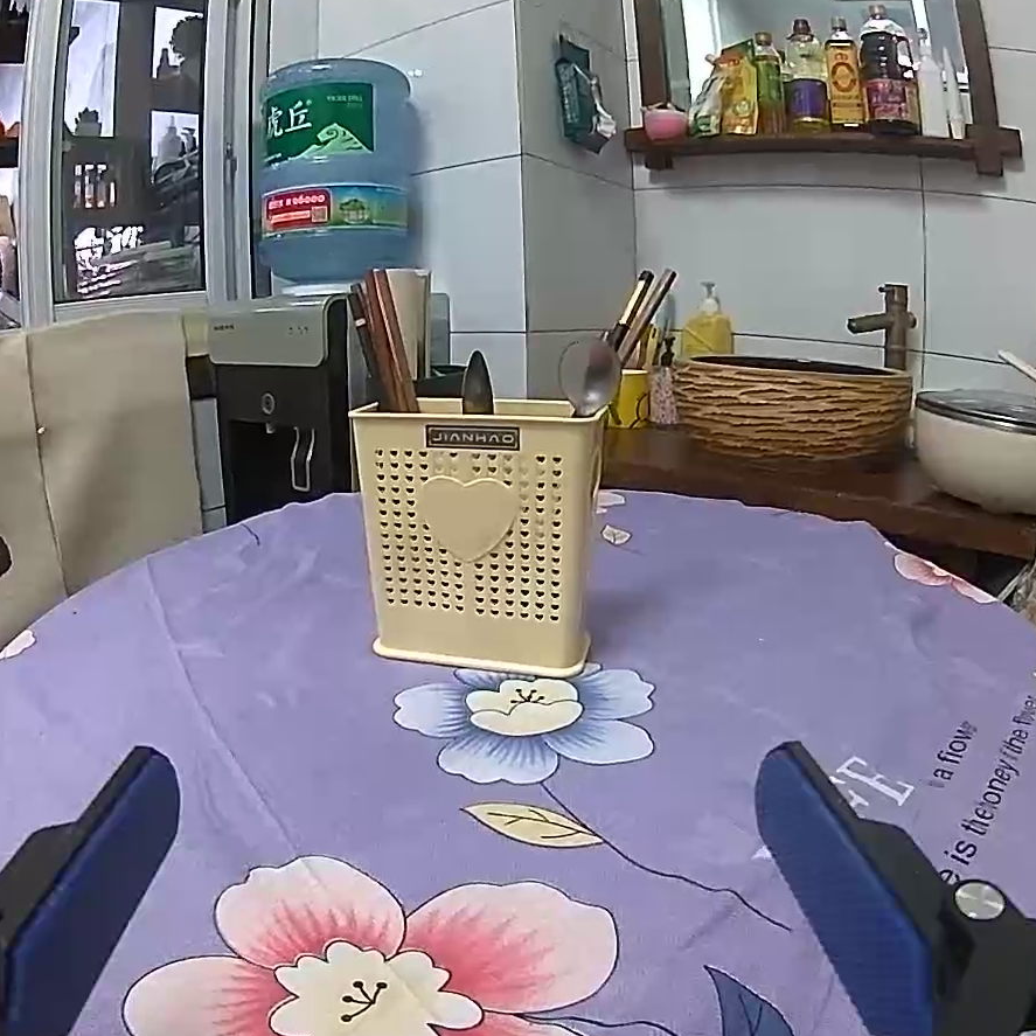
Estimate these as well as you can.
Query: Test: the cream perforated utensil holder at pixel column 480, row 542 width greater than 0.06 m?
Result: Yes.
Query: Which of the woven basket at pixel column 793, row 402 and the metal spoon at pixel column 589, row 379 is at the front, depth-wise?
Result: metal spoon
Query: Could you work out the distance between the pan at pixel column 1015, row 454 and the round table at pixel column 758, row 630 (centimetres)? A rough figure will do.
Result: 51
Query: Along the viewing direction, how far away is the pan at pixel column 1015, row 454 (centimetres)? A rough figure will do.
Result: 66
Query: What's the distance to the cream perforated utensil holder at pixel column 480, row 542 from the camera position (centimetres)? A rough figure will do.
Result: 41
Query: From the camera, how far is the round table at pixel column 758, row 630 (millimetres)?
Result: 464
